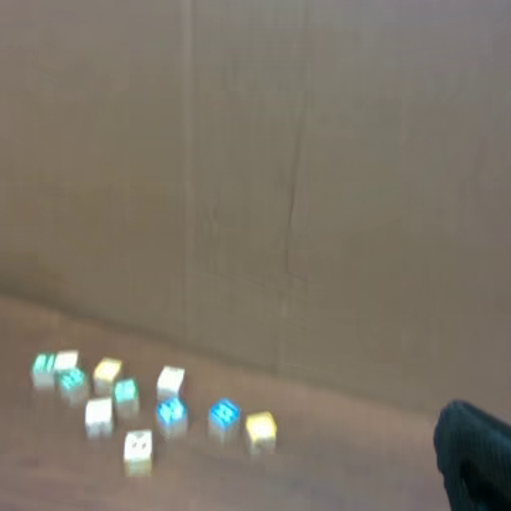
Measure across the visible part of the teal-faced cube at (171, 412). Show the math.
Real span: about 5.0 cm
Edges: (171, 398), (171, 437)
Span in pixels = 437 - 398 = 39 px
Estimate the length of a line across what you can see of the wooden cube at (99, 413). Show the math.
Real span: about 4.5 cm
Edges: (99, 399), (99, 436)
Span in pixels = 436 - 399 = 37 px
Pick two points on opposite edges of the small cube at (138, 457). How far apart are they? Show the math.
Real span: about 4.9 cm
Edges: (138, 430), (138, 474)
Span in pixels = 474 - 430 = 44 px
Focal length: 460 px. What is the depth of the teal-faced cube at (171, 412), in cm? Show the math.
Distance = focal length * real span / span in pixels = 460 * 5.0 / 39 = 59.0 cm
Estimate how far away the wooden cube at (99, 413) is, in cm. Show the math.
Distance = focal length * real span / span in pixels = 460 * 4.5 / 37 = 55.9 cm
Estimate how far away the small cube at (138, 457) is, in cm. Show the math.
Distance = focal length * real span / span in pixels = 460 * 4.9 / 44 = 51.2 cm
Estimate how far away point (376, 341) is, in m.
0.593
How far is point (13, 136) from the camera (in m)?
0.703
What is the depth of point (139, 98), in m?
0.580
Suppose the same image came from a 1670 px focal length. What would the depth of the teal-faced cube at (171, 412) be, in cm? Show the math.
Distance = focal length * real span / span in pixels = 1670 * 5.0 / 39 = 214.1 cm
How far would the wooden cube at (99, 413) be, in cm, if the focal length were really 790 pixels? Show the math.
Distance = focal length * real span / span in pixels = 790 * 4.5 / 37 = 96.1 cm
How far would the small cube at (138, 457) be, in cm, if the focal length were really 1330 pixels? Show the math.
Distance = focal length * real span / span in pixels = 1330 * 4.9 / 44 = 148.1 cm
